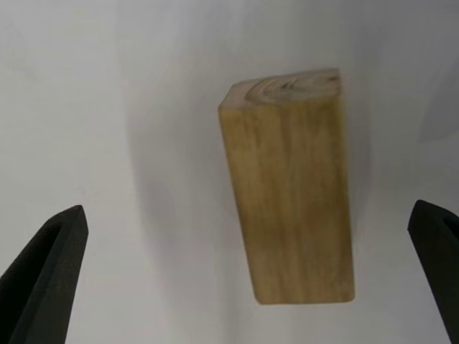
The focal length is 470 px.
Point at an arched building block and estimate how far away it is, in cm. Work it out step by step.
Pixel: (289, 191)
Endpoints: (234, 196), (347, 184)
Apparent size = √((347 − 234)² + (196 − 184)²) = 114 px
Real size ≈ 2.7 cm
Distance from the camera = focal length × real size ÷ apparent size = 470 × 2.7 ÷ 114 = 11.1 cm
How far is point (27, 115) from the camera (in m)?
0.152
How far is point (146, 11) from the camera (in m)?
0.129
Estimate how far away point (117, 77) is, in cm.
14.0
